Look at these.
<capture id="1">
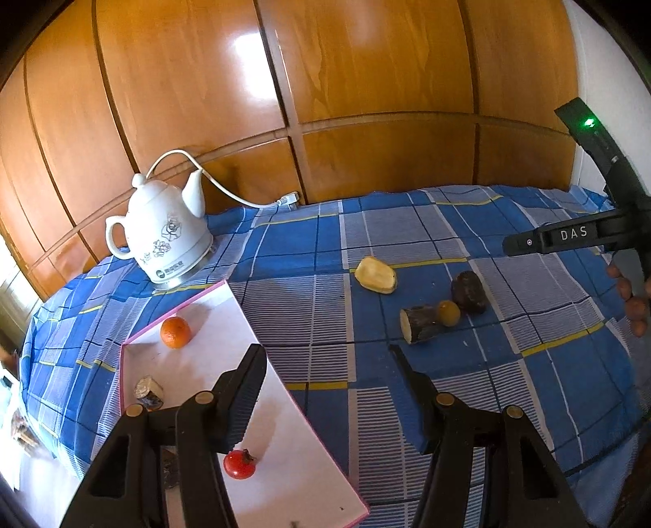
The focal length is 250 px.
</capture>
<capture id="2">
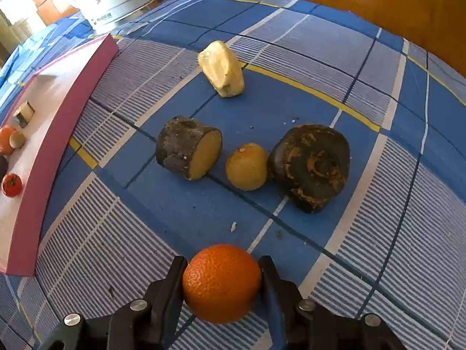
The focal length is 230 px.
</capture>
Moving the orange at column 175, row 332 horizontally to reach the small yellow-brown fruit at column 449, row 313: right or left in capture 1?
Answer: Right.
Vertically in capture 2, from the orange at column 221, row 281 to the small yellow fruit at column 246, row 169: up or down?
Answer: Up.
